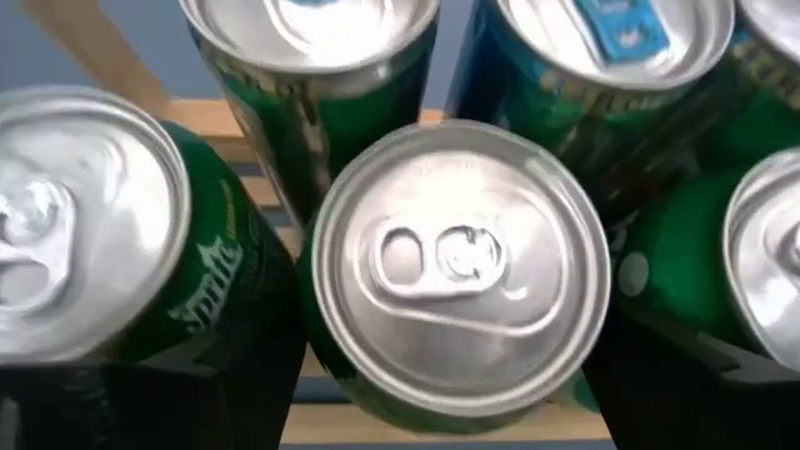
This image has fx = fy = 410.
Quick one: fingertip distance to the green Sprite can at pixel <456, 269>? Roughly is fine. Distance from the claw tips to the green Sprite can at pixel <456, 269> is estimated at 4 centimetres.
